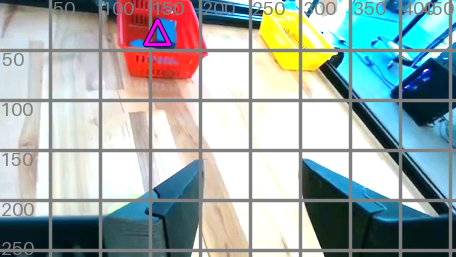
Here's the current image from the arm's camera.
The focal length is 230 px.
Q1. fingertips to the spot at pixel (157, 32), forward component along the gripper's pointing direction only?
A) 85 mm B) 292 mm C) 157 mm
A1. B

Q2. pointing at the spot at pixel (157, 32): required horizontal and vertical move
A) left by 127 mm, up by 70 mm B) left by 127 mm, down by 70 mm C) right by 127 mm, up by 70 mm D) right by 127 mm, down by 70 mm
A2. A

